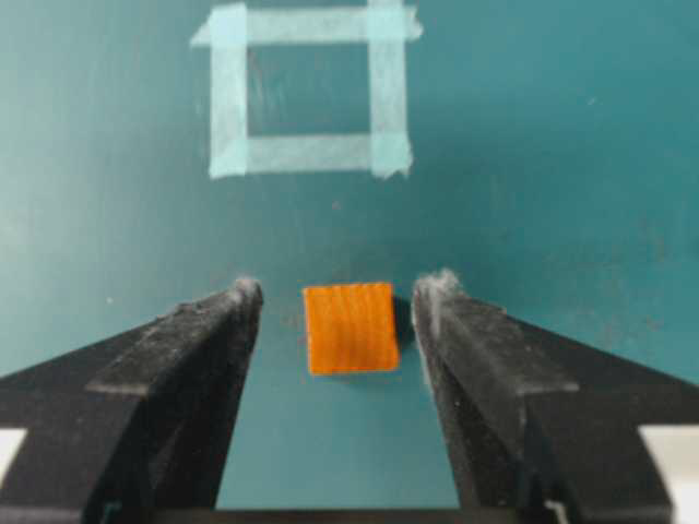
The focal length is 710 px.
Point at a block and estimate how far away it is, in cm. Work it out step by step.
Position in the image: (350, 329)
Edges: (307, 332), (394, 325)
Size in the image = sqrt((394 - 307)^2 + (332 - 325)^2) = 87 px
True size ≈ 2.4 cm
Depth = focal length * true size / size in the image = 710 * 2.4 / 87 = 19.6 cm
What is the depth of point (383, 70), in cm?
23.8
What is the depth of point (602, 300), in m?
0.224
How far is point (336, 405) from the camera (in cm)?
21.7
